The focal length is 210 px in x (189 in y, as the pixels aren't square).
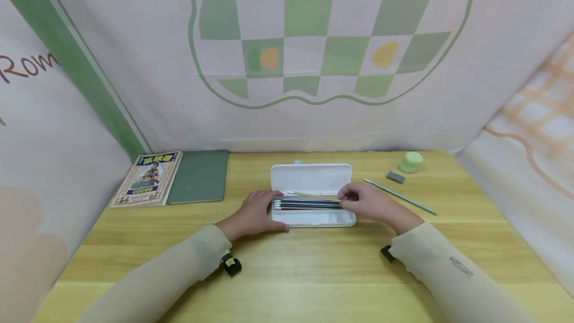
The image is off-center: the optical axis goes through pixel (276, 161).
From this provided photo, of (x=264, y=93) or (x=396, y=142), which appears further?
(x=396, y=142)

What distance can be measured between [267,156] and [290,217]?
0.26 metres

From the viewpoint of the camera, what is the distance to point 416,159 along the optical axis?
0.59m

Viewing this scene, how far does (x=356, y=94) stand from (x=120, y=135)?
2.106 feet

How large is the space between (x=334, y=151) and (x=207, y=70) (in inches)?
17.82

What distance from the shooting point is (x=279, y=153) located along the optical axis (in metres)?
0.71

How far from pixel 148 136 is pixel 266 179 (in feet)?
1.27

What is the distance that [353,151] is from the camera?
703mm

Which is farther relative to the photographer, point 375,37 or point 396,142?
point 396,142

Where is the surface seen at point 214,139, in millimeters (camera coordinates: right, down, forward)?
(-188, -74, 653)

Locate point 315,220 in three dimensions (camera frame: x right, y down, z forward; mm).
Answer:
(93, 157, 510)

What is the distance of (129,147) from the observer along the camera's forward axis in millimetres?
641

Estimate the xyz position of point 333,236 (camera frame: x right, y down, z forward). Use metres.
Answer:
(0.132, 0.193, 0.495)

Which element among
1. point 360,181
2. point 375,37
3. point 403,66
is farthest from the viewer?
point 360,181

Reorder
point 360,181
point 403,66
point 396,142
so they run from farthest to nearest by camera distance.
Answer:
point 396,142 → point 360,181 → point 403,66

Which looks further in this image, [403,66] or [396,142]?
[396,142]

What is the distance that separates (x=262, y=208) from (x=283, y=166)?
127 mm

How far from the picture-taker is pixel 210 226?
0.41 meters

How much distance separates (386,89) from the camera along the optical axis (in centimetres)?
50.8

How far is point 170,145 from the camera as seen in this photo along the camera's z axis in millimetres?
678

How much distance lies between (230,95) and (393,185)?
507mm

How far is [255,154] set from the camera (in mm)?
708

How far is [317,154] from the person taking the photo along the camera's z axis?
697 mm
